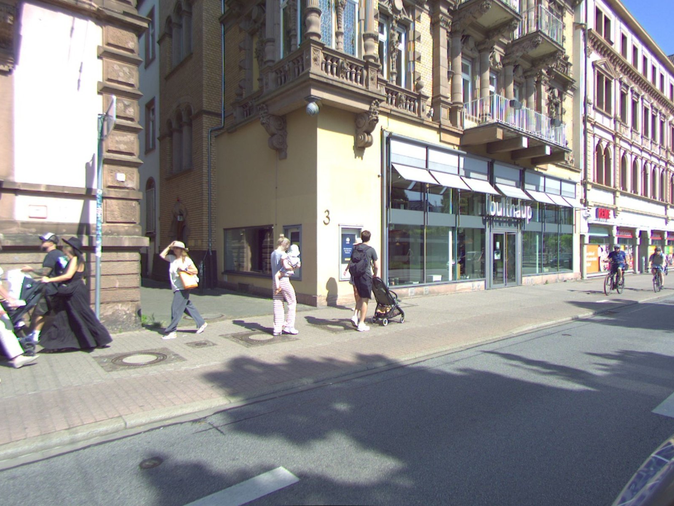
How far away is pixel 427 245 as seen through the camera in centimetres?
1516

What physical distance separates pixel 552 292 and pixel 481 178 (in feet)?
15.1

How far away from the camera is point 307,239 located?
35.7ft

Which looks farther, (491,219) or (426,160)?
(491,219)

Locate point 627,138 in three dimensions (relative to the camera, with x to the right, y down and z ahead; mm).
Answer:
(18122, -6850, 26398)

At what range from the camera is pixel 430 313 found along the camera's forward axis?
1001 centimetres

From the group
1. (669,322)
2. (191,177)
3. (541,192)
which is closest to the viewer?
(669,322)

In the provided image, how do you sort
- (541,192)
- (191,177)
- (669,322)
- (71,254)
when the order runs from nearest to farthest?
1. (71,254)
2. (669,322)
3. (191,177)
4. (541,192)

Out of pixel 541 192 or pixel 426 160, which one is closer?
pixel 426 160

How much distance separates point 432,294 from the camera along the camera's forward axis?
1317 centimetres

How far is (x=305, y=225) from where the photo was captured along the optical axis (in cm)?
1096

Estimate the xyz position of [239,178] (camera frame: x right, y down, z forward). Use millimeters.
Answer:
(-3233, -2374, 13724)

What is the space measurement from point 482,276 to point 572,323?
6.33 metres

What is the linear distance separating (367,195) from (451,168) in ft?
12.7

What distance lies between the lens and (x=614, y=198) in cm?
2511

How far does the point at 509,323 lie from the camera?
8820 millimetres

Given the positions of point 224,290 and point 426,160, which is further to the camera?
point 224,290

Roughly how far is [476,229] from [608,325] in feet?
24.4

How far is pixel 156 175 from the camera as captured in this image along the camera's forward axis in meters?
19.6

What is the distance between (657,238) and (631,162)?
1098cm

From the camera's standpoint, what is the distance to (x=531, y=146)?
16.5 metres

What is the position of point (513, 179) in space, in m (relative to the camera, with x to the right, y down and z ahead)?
(6.95, -2.80, 16.65)

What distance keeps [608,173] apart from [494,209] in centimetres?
1417
